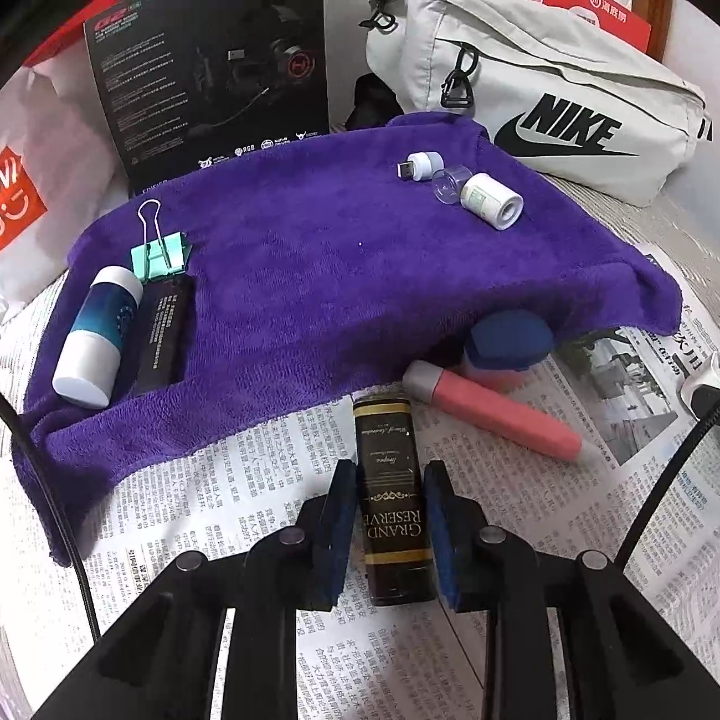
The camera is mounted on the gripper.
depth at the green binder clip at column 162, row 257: 17 cm.
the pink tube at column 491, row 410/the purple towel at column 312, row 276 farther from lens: The purple towel.
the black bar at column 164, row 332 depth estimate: 14 cm.
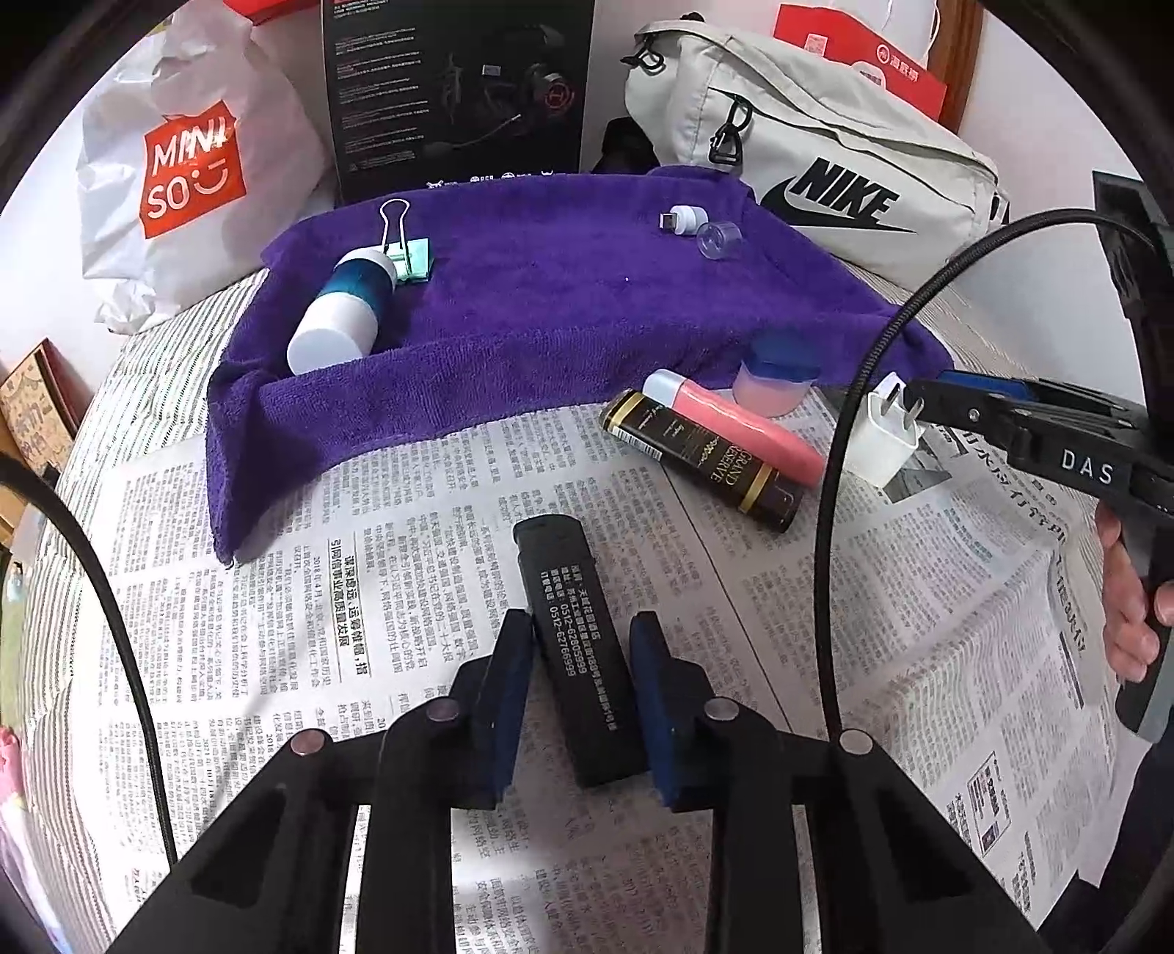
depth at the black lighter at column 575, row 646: 11 cm.
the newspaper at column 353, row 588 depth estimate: 13 cm.
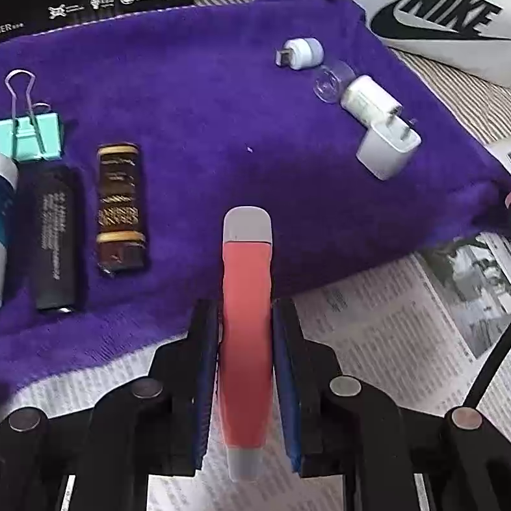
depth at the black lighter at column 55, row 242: 18 cm.
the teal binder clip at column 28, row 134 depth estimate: 20 cm.
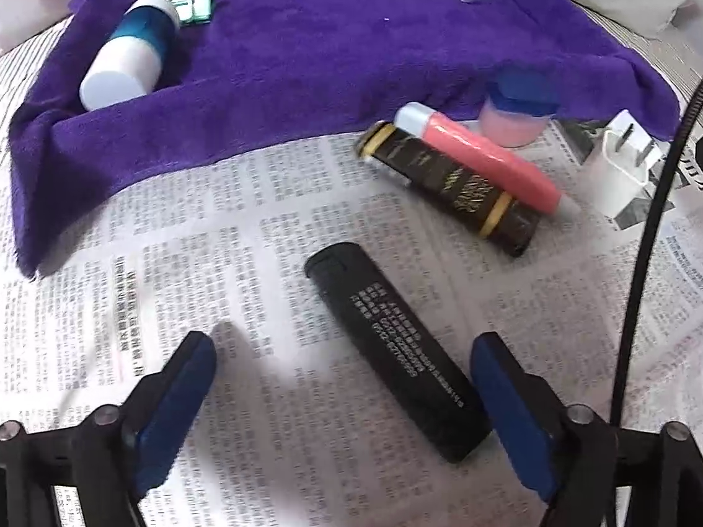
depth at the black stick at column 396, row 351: 11 cm.
